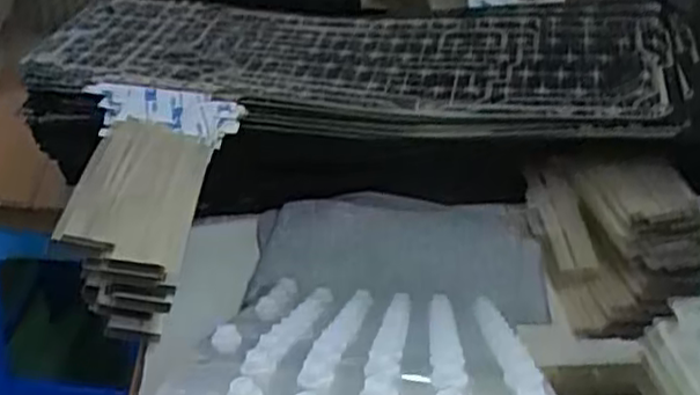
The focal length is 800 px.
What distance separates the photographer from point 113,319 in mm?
388

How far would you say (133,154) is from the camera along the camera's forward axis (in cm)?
42.0

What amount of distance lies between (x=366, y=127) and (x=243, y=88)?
79 millimetres

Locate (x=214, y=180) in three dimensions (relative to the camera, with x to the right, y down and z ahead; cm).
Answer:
(-7.8, -1.0, 46.2)

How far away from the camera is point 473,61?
0.49 metres

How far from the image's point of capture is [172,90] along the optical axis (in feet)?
1.46

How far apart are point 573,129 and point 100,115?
0.26 metres

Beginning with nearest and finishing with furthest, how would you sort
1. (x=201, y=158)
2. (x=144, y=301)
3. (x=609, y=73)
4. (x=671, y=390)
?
(x=671, y=390)
(x=144, y=301)
(x=201, y=158)
(x=609, y=73)

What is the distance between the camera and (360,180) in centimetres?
47.7

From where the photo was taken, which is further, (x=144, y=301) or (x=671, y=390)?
(x=144, y=301)

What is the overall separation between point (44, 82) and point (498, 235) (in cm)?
27.7

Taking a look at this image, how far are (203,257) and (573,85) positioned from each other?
236 mm

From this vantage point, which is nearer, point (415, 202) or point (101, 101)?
point (101, 101)

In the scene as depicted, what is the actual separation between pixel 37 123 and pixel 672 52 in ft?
1.19

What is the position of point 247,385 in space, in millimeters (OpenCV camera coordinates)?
(-29, 53, 228)

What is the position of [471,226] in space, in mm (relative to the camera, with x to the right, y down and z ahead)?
(73, 17, 482)

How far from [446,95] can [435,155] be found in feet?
0.12

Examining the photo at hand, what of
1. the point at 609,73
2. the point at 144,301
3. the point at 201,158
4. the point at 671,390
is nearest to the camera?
the point at 671,390

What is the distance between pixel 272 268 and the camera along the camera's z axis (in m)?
0.44

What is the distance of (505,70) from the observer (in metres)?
0.47

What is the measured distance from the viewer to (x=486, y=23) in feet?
1.72

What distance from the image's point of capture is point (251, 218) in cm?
49.9

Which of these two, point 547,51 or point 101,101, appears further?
point 547,51
